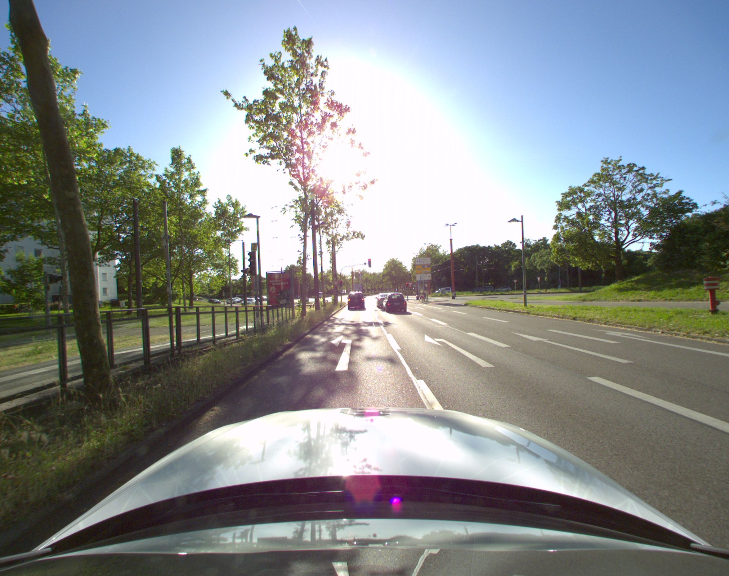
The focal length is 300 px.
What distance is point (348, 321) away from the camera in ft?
55.2

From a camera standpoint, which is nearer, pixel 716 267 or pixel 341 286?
pixel 716 267

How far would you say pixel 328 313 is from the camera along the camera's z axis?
68.6 feet

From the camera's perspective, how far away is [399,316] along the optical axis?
62.5 ft

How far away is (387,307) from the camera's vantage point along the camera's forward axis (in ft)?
76.8

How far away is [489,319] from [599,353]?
374 inches

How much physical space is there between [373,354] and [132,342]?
856 centimetres

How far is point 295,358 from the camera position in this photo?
720cm

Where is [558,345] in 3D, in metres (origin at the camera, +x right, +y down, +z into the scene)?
(5.27, 1.55, 8.25)

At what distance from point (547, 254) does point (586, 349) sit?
54.7m

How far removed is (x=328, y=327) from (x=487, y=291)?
61.1 meters

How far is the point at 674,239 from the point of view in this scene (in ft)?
73.8

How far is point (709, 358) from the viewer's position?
6.36m

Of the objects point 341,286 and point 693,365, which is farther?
point 341,286

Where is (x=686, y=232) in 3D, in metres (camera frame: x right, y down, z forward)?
(22.85, -3.86, 21.80)

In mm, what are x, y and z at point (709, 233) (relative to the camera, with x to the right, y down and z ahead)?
(22285, -3483, 19863)

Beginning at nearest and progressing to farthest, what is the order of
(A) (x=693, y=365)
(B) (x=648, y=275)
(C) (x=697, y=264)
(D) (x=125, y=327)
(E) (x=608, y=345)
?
(A) (x=693, y=365) → (E) (x=608, y=345) → (D) (x=125, y=327) → (C) (x=697, y=264) → (B) (x=648, y=275)

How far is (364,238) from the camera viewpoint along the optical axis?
3327 cm

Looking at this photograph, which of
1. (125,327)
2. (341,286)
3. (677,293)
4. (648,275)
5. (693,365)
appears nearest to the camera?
(693,365)

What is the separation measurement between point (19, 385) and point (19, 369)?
5.48 feet

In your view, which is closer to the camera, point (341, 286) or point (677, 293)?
point (677, 293)

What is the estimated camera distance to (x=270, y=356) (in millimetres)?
6866

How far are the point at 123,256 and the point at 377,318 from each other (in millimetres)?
31379
